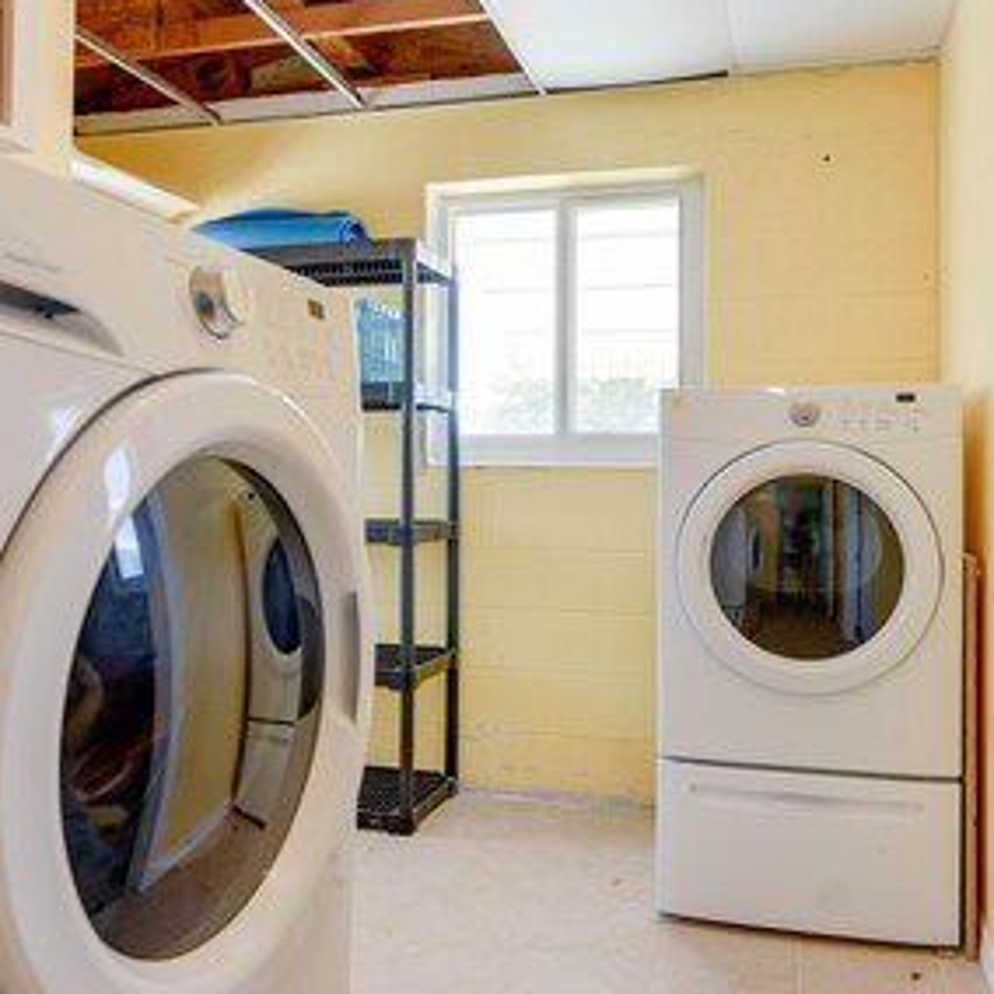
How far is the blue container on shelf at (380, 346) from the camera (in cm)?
313.7
